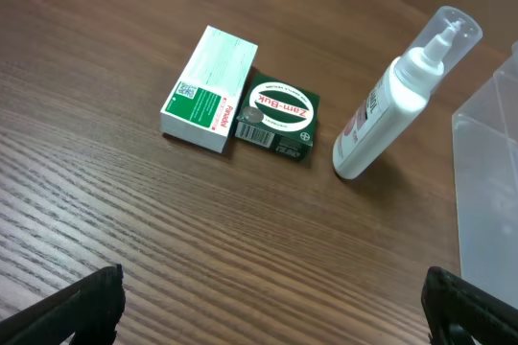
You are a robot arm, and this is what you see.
To fit around the green Zam-Buk box near (277, 115), the fingers should spread 64 mm.
The true width of the white-and-green box near (200, 105) is 49 mm.
The estimated distance from the white spray bottle near (399, 97) to the green Zam-Buk box near (277, 115) is 97 mm.
When the white-and-green box near (200, 105) and the white spray bottle near (399, 97) are compared by distance to the camera, the closer is the white spray bottle.
